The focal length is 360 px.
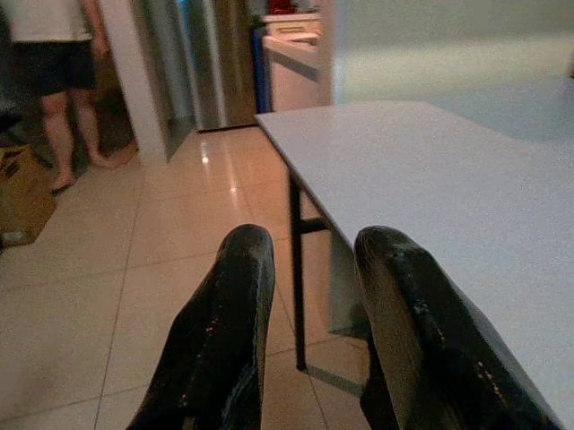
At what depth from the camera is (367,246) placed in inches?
3.64

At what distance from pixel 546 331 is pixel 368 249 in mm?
190

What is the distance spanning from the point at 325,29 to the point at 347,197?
0.451m

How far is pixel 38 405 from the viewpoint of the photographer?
916mm

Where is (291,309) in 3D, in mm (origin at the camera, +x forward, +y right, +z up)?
(1157, 15, -313)

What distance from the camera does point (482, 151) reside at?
1.501ft

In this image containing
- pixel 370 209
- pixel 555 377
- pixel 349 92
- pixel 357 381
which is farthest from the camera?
pixel 357 381

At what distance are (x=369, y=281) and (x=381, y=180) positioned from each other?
13.30 inches

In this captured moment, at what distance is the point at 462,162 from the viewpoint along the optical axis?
1.426 ft

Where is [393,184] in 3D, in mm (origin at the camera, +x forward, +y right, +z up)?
(398, 116, 28)

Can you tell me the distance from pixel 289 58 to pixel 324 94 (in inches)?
11.26

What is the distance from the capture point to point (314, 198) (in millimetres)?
389

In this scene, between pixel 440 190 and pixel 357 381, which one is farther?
pixel 357 381

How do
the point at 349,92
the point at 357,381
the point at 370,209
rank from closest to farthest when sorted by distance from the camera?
the point at 370,209 → the point at 349,92 → the point at 357,381

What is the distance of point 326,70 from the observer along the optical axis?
72.9 cm

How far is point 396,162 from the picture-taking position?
0.450 metres

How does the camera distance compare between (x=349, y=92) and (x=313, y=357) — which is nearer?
(x=349, y=92)

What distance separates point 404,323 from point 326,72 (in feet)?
2.398

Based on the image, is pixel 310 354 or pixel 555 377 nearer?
pixel 555 377

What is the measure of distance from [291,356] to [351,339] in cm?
17.6

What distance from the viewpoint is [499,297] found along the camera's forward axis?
239 mm

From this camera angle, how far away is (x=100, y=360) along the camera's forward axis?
102.2 cm

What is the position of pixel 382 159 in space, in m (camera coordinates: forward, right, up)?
(0.459, 0.120, 0.064)
